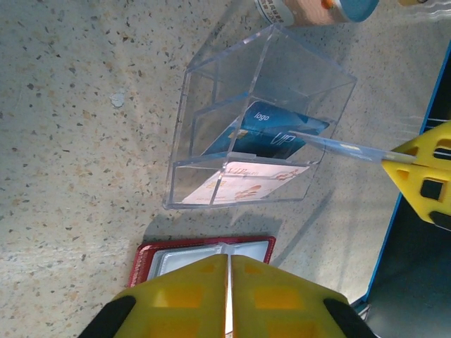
[request] Euclidean distance, fingertips → the blue card in inches? Leave out the unit.
[reply] 4.2
